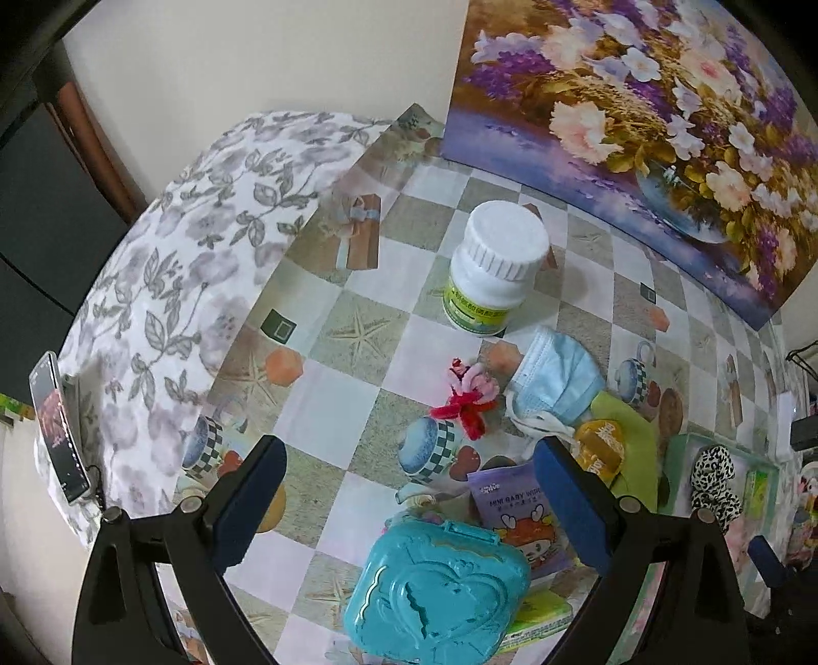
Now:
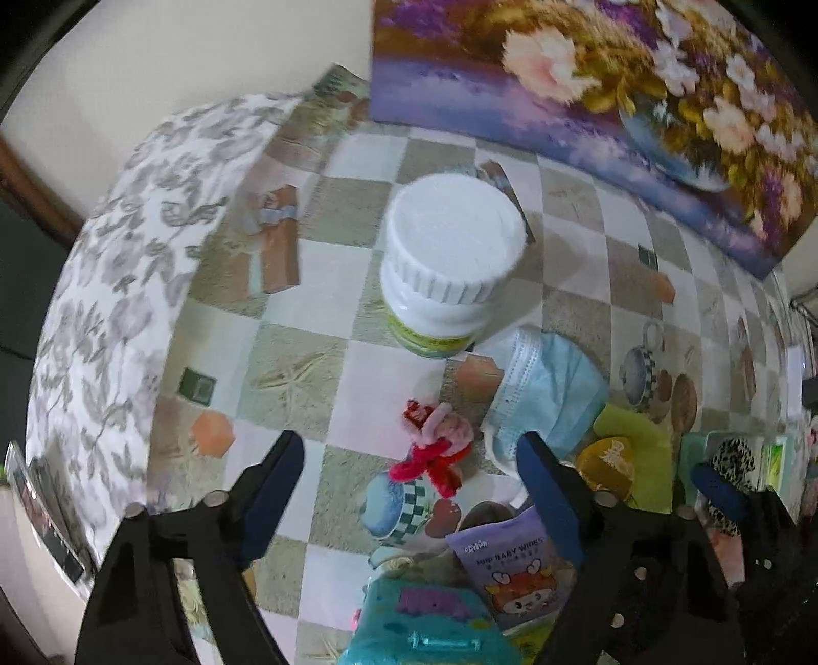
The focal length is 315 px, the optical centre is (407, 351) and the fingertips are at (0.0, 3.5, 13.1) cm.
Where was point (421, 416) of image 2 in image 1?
[462, 371]
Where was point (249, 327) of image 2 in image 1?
[332, 291]
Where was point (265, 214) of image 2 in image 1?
[354, 211]
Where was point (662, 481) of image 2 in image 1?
[649, 468]
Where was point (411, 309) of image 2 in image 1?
[472, 282]
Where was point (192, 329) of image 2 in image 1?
[284, 283]
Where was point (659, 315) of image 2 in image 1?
[653, 339]
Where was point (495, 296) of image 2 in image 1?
[527, 281]
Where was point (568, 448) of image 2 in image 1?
[570, 419]
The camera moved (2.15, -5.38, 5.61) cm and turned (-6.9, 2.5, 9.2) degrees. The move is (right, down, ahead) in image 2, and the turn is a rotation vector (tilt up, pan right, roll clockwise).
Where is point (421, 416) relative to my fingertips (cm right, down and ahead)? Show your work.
Match in image 1: (462, 371)
Lens distortion: small
Without the rotation = (462, 371) rotated by (6.9, -2.5, -9.2) degrees = (447, 325)
Shift in y = 325 - 416 = -91 px
Pixels from centre = 325 - 351 = -26 px
Depth = (focal length * move down - pixels from centre * move ahead) / shift = (315 * (-5.38) - (-26) * 5.61) / (-91) = (-1694.7 - (-145.86)) / (-91) = -1548.84 / (-91) = 17.0 cm
Right of the camera = (x - centre x) * depth / focal length = (421 - 407) * 17.0 / 315 = 0.8 cm
Down from the camera = (y - centre y) * depth / focal length = (416 - 351) * 17.0 / 315 = 3.5 cm
Offset = (right, down, depth) - fingertips = (0.8, 3.5, 17.0) - (0.0, 3.5, 13.1) = (0.8, 0.0, 3.9) cm
Between the fingers? no
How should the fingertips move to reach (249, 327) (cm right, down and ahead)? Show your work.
Match in image 1: (332, 291)
Lens distortion: small
Without the rotation = (332, 291) rotated by (6.9, -2.5, -9.2) degrees = (303, 264)
Shift in y = 264 - 327 = -63 px
Pixels from centre = 264 - 351 = -87 px
Depth = (focal length * move down - pixels from centre * move ahead) / shift = (315 * (-5.38) - (-87) * 5.61) / (-63) = (-1694.7 - (-488.07)) / (-63) = -1206.63 / (-63) = 19.2 cm
Right of the camera ~ -10.6 cm
Down from the camera ~ -1.6 cm
Offset = (right, down, depth) - fingertips = (-10.6, -1.6, 19.2) - (0.0, 3.5, 13.1) = (-10.6, -5.1, 6.1) cm
Between the fingers? no
